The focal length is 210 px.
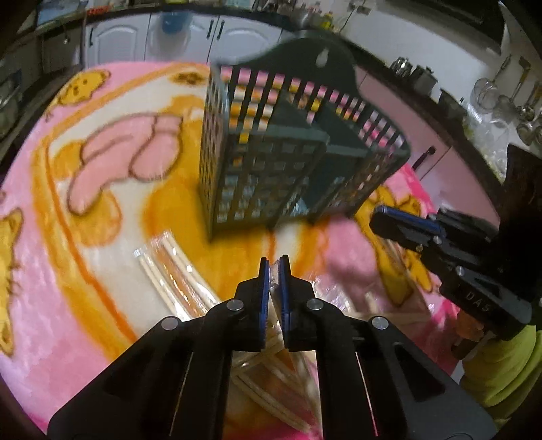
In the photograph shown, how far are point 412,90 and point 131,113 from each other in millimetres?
642

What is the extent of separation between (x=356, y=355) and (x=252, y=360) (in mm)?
99

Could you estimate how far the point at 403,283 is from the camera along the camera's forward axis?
0.214m

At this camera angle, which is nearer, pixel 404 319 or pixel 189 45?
pixel 404 319

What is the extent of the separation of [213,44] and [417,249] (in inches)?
54.42

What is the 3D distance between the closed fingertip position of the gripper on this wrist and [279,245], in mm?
59

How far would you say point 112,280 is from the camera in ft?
0.392

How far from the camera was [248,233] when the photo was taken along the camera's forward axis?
7.32 inches

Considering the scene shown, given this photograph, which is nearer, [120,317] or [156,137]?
[120,317]

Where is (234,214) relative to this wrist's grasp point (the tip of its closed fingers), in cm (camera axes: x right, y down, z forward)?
(-2.7, -3.5, 2.8)

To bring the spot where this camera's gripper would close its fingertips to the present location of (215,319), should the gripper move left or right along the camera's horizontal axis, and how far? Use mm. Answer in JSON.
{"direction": "left", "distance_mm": 21}

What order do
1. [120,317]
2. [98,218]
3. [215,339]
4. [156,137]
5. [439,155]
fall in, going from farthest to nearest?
[439,155], [156,137], [98,218], [120,317], [215,339]

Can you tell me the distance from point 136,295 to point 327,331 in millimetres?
133

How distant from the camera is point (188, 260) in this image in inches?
5.93

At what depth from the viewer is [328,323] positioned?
68mm

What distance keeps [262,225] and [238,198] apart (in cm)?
5.6

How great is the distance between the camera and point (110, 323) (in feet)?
0.334

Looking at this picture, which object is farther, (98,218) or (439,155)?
(439,155)

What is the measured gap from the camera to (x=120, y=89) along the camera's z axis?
255mm

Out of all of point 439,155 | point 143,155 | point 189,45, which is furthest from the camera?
point 189,45

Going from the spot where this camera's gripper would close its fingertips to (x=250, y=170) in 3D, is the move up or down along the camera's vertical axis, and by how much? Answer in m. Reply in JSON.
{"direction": "up", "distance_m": 0.062}

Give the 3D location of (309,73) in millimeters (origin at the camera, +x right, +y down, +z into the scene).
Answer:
(32, -117, 141)

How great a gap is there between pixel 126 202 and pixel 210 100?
0.120 meters

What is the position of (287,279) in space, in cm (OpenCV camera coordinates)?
(0.8, 3.0, 9.5)

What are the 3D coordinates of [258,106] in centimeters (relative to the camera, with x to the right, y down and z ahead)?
(-1.0, -9.0, 15.5)

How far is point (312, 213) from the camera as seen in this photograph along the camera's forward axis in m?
0.206

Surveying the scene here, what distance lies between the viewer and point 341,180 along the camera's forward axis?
16.8 centimetres
